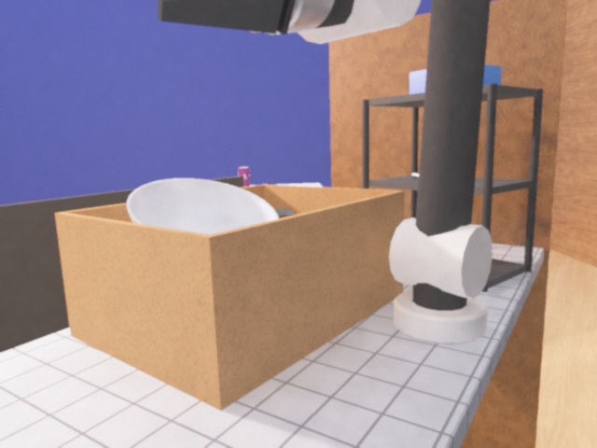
> Which sits further from the lens, the point at [256, 261] or the point at [482, 274]?
point at [482, 274]
> What's the depth of the point at [426, 91] in this frame (centimetres)?
57
> Work out how far the point at [426, 91] is from the point at [493, 261]. Answer in centimetres.
44
> What depth would a depth sensor at the camera report for the point at [493, 261] (centimetres)?
87
> Work out whether the point at [247, 181] or the point at [268, 226] is the more distant one.
point at [247, 181]
> Give me the depth of the point at [365, 131]. Answer in centimetres.
89
